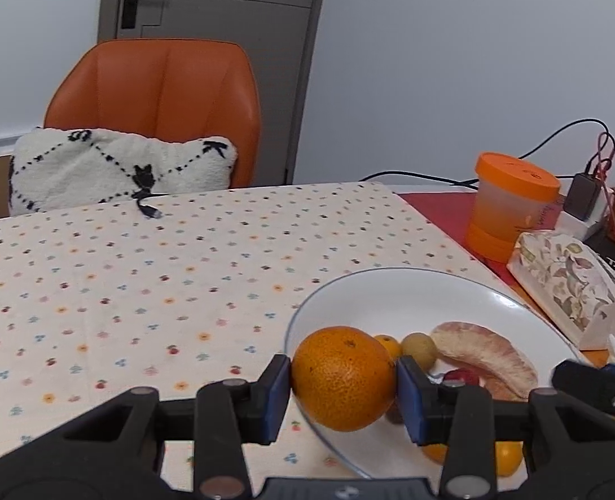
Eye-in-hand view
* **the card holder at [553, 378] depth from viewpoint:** No card holder visible
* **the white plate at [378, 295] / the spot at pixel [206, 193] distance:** 27.0 centimeters
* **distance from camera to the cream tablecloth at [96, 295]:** 30.3 centimeters
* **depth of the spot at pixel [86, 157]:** 69.5 centimeters
